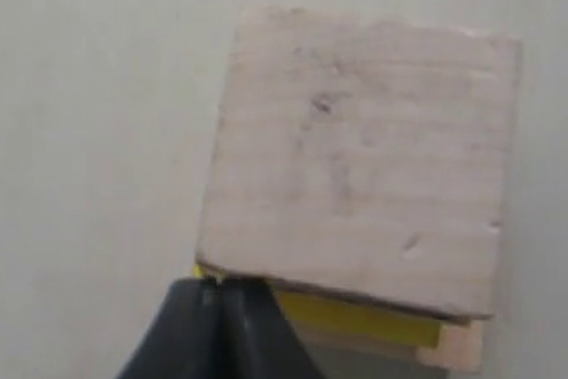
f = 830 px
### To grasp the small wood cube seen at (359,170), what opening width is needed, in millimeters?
39mm

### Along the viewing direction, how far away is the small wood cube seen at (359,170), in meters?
0.115m

